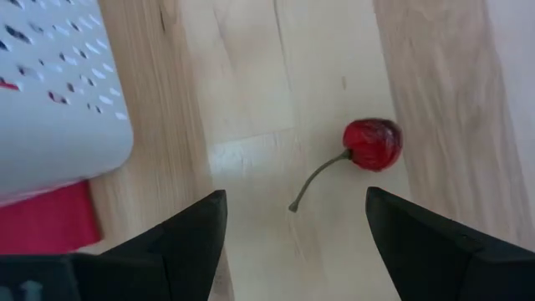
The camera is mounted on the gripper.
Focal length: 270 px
Width of the red cherry please. Report lengths in cm. Leave out the unit. Answer: 2.4
